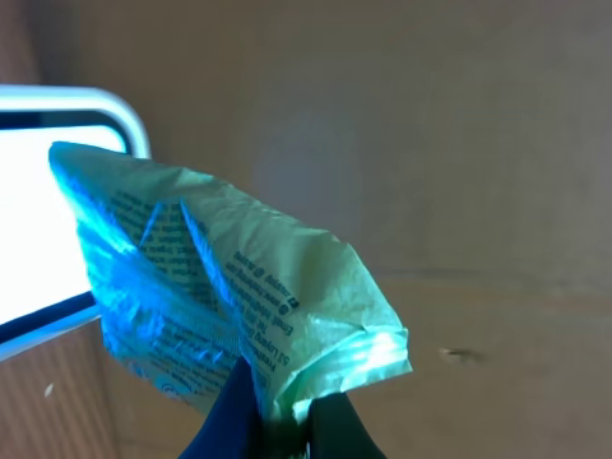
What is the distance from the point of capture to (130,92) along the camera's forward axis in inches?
9.07

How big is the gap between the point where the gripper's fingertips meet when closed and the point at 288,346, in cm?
2.4

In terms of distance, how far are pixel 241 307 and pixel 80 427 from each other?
0.787 ft

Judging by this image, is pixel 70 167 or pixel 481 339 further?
pixel 481 339

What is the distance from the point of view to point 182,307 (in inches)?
3.91

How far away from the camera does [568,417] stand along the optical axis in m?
0.213

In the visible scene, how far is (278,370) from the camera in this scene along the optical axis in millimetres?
73

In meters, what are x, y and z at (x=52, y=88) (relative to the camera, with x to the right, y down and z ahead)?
(-0.087, -0.048, 0.138)

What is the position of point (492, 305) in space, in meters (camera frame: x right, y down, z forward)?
(0.093, 0.038, 0.208)

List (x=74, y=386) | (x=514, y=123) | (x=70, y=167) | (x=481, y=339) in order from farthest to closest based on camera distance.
(x=74, y=386), (x=481, y=339), (x=514, y=123), (x=70, y=167)

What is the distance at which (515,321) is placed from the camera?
20.7cm

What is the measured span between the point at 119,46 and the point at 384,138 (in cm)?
15.5

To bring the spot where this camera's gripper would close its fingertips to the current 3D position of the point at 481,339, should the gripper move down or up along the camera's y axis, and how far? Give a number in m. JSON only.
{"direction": "down", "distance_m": 0.022}

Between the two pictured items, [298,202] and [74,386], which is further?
[74,386]

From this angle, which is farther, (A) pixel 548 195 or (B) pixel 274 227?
(A) pixel 548 195

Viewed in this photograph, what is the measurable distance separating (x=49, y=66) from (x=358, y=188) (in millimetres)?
185

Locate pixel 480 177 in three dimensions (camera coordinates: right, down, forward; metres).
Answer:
(0.081, -0.024, 0.195)

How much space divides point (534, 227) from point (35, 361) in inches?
10.48

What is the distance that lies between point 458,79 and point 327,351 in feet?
0.512

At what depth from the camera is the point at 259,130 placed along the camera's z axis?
0.217 metres

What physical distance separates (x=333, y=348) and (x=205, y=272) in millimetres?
34

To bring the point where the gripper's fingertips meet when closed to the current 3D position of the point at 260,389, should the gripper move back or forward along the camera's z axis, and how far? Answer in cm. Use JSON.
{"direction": "back", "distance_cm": 2.2}

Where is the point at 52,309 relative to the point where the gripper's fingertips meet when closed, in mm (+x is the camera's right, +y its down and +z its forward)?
(-90, -5, 53)

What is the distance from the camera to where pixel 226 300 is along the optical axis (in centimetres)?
8.7

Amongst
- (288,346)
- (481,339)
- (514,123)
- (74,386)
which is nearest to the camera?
(288,346)

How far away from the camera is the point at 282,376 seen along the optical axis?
73mm

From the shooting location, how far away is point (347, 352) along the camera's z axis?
0.260 ft
